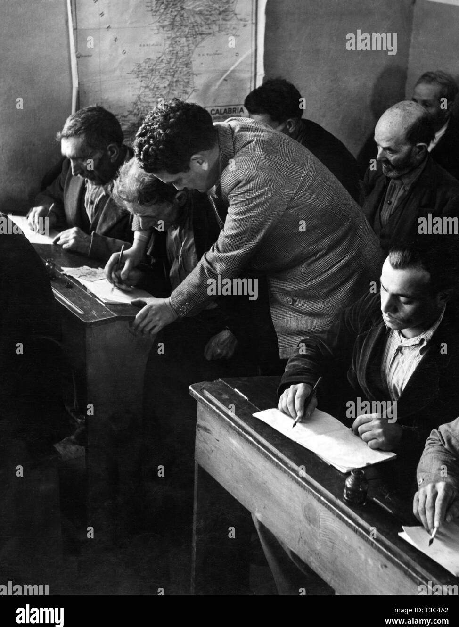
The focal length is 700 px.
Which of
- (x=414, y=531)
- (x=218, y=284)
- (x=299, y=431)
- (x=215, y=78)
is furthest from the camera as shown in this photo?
(x=215, y=78)

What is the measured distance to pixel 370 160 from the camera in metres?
3.47

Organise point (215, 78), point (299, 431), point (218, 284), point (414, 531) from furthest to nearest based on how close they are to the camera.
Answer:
point (215, 78) → point (218, 284) → point (299, 431) → point (414, 531)

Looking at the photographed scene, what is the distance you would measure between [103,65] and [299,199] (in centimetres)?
107

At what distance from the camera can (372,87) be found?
134 inches

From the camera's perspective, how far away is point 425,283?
2.05 m

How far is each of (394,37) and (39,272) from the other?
1.97m

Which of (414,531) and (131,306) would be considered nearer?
(414,531)

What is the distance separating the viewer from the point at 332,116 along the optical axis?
11.4ft

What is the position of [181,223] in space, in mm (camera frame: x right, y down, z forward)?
(-194, -361, 2821)

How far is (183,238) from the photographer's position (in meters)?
2.86

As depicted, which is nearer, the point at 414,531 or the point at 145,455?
the point at 414,531

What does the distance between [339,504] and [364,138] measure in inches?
84.9

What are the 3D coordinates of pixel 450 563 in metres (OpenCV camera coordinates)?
(0.52, 0.58, 1.65)

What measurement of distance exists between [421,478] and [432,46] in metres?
2.14

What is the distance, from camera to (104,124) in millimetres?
3070

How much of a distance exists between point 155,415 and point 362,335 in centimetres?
101

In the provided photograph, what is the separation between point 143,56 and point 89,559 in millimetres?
2031

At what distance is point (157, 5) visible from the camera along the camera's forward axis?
2.87m

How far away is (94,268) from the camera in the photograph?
321cm

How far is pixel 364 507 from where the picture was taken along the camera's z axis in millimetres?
1826

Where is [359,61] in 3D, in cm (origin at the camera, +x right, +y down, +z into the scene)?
(62, -121, 336)

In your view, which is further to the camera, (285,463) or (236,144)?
(236,144)
